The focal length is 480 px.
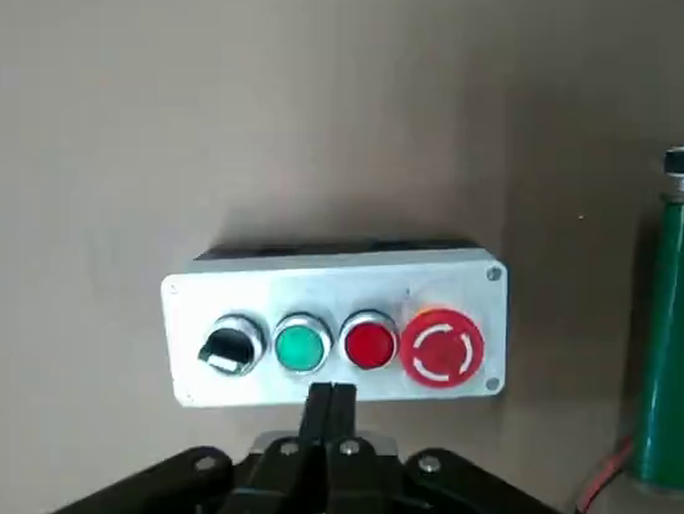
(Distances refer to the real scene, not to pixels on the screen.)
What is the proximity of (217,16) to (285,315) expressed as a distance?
0.576 feet

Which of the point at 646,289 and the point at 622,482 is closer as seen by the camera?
the point at 646,289

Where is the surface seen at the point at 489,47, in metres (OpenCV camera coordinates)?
(0.084, -0.120, 0.271)

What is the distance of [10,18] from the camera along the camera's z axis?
28.2 cm

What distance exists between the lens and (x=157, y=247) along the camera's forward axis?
305mm

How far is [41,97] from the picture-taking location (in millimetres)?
290

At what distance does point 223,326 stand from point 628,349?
0.824ft

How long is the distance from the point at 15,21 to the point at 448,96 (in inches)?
9.98

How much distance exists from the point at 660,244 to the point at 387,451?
19.8cm

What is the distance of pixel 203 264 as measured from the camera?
0.842 feet

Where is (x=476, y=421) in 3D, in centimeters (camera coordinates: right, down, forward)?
(9.0, 10.9, 31.8)

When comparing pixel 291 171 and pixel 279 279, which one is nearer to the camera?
pixel 279 279

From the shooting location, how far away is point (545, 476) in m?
0.323

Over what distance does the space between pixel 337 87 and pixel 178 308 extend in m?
0.151

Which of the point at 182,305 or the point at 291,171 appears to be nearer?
the point at 182,305

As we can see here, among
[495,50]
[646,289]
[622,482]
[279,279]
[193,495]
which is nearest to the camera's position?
[193,495]

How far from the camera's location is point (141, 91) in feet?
0.939

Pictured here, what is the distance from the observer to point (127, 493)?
0.095m

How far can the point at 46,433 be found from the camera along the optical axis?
1.102ft

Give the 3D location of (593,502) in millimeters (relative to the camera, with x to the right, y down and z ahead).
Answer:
(174, 170, 325)

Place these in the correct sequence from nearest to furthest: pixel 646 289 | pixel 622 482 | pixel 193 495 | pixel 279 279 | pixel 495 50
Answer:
1. pixel 193 495
2. pixel 279 279
3. pixel 495 50
4. pixel 646 289
5. pixel 622 482

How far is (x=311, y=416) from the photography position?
5.11 inches

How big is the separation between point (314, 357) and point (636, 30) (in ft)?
0.836
